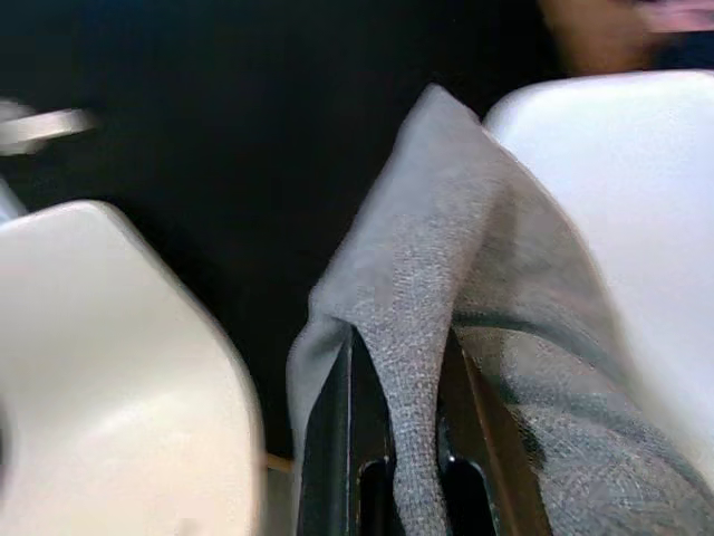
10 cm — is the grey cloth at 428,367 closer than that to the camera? yes
